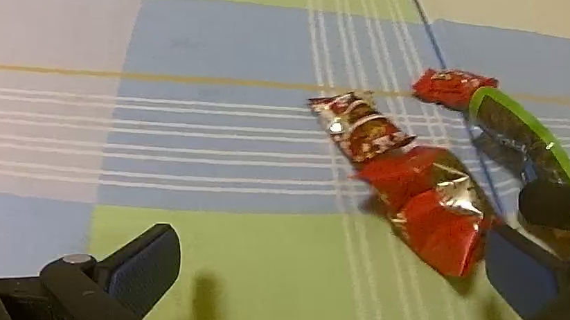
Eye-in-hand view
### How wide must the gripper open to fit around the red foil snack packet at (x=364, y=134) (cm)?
2.4 cm or so.

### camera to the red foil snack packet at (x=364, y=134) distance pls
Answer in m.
0.227 m.

